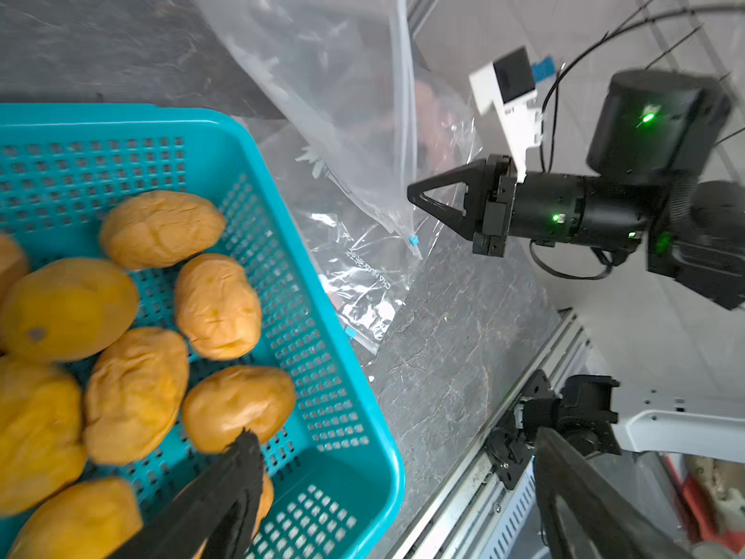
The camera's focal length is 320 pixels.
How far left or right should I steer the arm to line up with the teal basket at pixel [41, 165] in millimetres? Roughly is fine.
257 to the left
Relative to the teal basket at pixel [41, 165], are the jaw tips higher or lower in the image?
lower
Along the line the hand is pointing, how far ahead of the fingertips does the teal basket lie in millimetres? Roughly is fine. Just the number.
174
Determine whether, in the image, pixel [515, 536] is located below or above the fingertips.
below
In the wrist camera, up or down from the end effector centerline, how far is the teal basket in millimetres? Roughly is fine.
49 up
